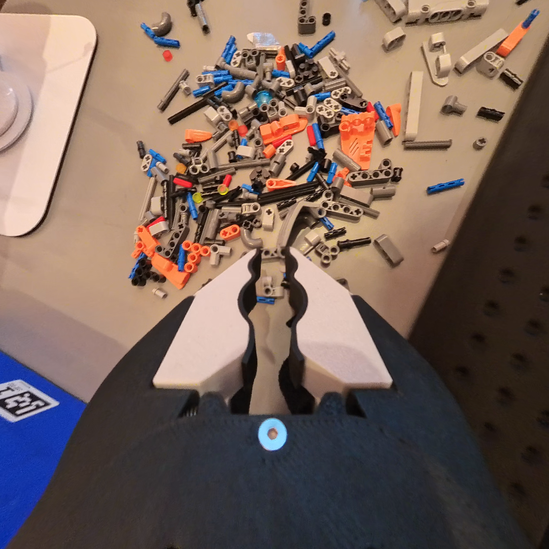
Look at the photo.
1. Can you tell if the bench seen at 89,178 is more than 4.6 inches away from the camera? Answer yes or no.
Yes
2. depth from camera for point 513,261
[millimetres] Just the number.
139
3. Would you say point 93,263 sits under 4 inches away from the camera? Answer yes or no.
No
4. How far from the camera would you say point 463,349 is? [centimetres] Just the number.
13.7
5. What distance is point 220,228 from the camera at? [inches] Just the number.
7.3
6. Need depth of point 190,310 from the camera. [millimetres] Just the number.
87
